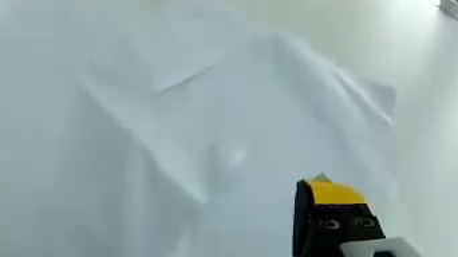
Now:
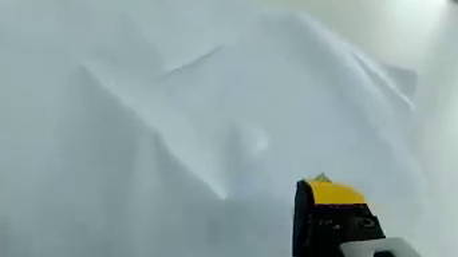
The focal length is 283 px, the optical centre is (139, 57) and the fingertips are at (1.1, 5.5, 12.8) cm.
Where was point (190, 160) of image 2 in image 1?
[178, 173]
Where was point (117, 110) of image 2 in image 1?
[110, 124]
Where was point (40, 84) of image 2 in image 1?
[42, 99]
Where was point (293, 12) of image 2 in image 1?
[280, 32]
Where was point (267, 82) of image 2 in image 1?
[250, 101]
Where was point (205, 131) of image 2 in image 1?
[192, 147]
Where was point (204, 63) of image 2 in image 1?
[193, 81]
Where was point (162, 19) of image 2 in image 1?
[155, 39]
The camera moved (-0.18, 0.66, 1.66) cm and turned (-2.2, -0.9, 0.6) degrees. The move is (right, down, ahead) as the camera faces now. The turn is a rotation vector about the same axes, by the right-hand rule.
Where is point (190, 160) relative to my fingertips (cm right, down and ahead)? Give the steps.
Same point in image 1: (178, 173)
Lens distortion: small
Without the rotation = (178, 173) rotated by (2.2, 0.9, -0.6) degrees = (183, 160)
Disparity in x = 183 - 190 = -7 px, too small to triangulate
Depth ≈ 14.0 cm
Right of the camera ≈ 2.6 cm
Down from the camera ≈ 5.4 cm
Offset = (right, down, depth) - fingertips = (2.6, 5.4, 14.0) - (1.1, 5.5, 12.8) = (1.5, -0.1, 1.2) cm
If I closed now, would that point be between the fingertips? maybe
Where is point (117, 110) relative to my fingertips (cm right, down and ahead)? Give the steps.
Same point in image 1: (110, 124)
Lens distortion: small
Without the rotation = (110, 124) rotated by (2.2, 0.9, -0.6) degrees = (115, 113)
Disparity in y = 113 - 110 = 3 px, too small to triangulate
Depth ≈ 17.2 cm
Right of the camera = (x - centre x) * depth / focal length = (117 - 139) * 17.2 / 283 = -1.3 cm
Down from the camera = (y - centre y) * depth / focal length = (110 - 57) * 17.2 / 283 = 3.2 cm
Offset = (right, down, depth) - fingertips = (-1.3, 3.2, 17.2) - (1.1, 5.5, 12.8) = (-2.4, -2.3, 4.4) cm
If I closed now, would that point be between the fingertips? no
